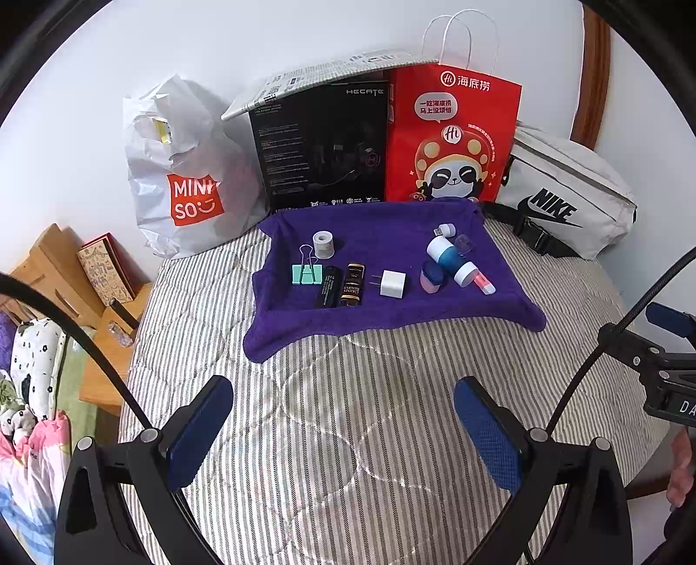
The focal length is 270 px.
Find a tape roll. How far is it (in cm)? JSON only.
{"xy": [323, 242], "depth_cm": 37.0}
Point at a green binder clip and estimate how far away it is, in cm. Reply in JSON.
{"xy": [307, 273], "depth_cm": 35.9}
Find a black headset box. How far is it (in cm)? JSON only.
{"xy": [321, 144], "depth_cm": 36.6}
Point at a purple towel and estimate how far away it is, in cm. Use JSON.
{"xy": [392, 313], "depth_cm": 29.8}
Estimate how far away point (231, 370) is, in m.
0.297
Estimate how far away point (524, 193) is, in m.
0.396
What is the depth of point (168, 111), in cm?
19.8
